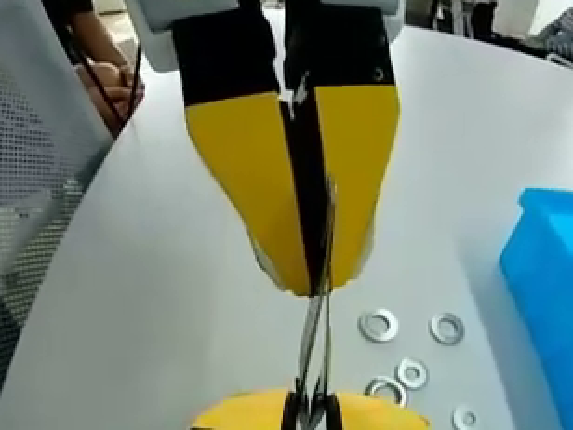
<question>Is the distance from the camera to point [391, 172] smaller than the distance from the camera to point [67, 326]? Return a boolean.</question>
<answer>False</answer>
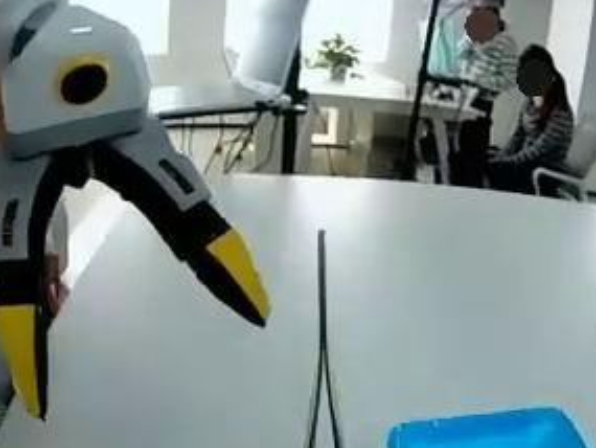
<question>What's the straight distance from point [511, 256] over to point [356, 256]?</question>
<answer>8.7 inches.</answer>
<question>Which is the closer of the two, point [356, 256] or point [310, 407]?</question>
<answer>Point [310, 407].</answer>
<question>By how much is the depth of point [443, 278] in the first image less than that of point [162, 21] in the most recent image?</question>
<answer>149.1 inches.</answer>
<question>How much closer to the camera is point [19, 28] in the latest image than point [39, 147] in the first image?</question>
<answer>2.6 inches.</answer>
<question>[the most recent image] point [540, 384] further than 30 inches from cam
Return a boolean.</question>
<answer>False</answer>
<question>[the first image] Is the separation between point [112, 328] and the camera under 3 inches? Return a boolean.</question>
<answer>False</answer>
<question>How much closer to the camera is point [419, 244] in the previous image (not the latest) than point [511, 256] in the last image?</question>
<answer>12.6 inches.</answer>
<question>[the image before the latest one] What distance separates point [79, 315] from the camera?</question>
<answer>6.8 inches.</answer>
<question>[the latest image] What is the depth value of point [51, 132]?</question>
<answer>7.5 inches.</answer>
